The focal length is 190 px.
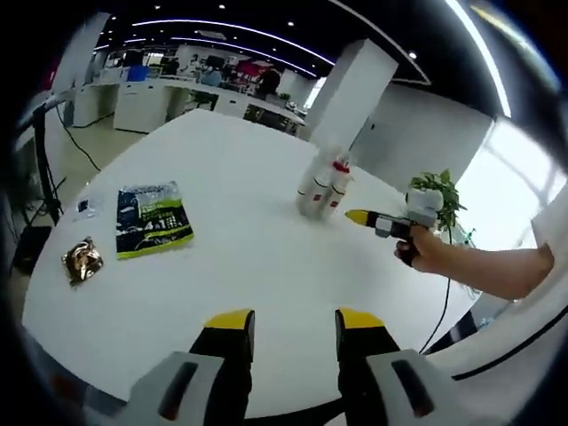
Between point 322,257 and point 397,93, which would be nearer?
point 322,257

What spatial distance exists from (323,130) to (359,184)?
199.7cm

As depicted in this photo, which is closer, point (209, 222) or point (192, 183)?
point (209, 222)

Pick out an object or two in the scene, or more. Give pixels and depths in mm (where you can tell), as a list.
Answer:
- bottles (324,188): 379 mm
- small gold wrapper (80,262)
- green-and-black packet (153,220): 218 mm

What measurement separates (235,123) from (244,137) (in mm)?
210

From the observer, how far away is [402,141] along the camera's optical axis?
247.7 cm

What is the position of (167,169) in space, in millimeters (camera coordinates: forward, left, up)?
(323, 267, 120)

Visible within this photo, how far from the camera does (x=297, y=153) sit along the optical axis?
2.628 feet

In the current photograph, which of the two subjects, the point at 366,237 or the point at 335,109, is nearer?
the point at 366,237

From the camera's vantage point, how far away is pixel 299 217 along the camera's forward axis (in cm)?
40.2

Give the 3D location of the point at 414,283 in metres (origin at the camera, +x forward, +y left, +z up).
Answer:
(0.421, -0.334, -0.160)

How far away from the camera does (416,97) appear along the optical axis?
2156 millimetres

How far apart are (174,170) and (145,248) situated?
0.214m

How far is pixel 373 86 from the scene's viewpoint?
2.045 m

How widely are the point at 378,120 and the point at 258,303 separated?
3833mm

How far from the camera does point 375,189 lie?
3.312 feet

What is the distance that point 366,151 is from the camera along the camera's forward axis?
3165mm

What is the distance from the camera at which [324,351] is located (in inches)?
7.76
